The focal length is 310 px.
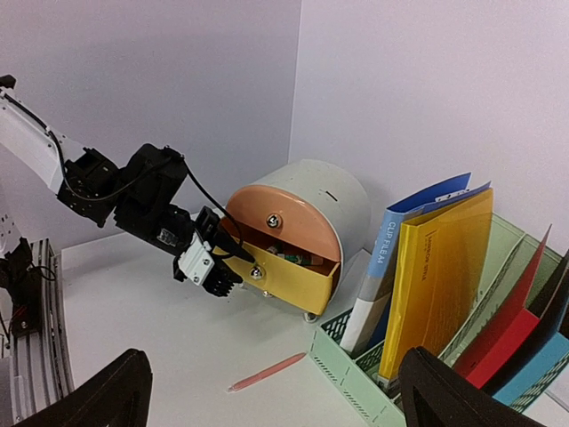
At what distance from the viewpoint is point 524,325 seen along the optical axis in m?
0.182

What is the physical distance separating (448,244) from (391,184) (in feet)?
1.227

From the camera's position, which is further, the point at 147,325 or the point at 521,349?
the point at 147,325

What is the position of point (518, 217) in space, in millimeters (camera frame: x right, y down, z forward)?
(433, 6, 433)

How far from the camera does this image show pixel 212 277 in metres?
0.344

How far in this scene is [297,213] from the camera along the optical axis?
1.398 feet

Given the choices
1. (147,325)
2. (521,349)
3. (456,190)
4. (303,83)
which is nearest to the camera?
(521,349)

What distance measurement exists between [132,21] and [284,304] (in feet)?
2.267

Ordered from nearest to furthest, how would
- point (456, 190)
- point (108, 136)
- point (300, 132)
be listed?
point (456, 190) < point (108, 136) < point (300, 132)

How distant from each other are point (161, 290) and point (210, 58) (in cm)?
55.9

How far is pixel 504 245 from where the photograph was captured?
0.389 meters

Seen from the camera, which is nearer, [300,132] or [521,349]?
[521,349]

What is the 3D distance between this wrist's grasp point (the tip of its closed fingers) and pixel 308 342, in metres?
0.457

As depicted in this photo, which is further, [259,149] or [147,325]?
[259,149]

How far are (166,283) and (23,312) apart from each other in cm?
32.5

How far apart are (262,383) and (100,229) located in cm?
58.6

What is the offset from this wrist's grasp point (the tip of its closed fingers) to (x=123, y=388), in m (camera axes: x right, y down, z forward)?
(-0.048, 0.003, -0.016)

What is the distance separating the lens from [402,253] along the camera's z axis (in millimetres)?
292

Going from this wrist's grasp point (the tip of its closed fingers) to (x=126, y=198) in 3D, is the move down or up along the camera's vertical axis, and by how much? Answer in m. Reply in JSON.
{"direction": "up", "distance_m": 0.071}

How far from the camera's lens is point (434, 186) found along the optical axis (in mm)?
350

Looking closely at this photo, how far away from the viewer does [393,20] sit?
536 mm

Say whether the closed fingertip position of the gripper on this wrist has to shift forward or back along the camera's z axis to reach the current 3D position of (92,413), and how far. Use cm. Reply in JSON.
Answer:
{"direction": "back", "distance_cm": 3.4}

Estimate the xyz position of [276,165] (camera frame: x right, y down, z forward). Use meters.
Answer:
(-0.006, -0.156, 0.979)

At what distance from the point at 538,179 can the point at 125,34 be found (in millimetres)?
862

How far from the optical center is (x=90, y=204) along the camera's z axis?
32.6cm

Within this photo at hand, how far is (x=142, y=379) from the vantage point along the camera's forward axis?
9.3 cm

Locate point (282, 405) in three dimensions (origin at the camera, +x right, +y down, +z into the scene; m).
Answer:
(0.006, 0.291, 0.404)
